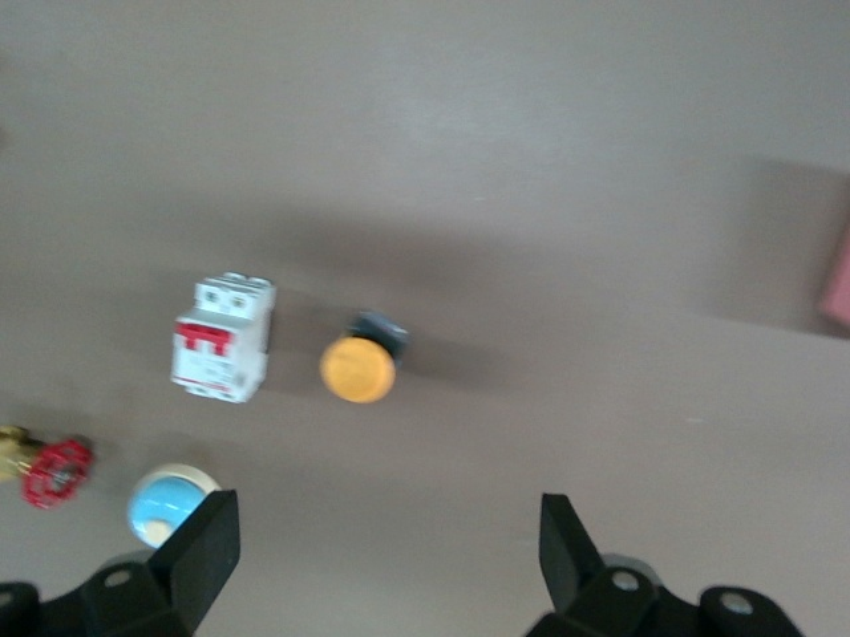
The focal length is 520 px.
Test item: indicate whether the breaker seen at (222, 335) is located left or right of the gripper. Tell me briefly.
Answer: Confirmed: left.
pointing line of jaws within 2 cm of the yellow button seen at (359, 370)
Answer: Nope
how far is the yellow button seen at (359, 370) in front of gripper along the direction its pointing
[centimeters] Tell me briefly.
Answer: Looks like 13.8 cm.
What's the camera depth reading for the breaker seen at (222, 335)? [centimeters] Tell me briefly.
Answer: Looks like 30.4 cm.
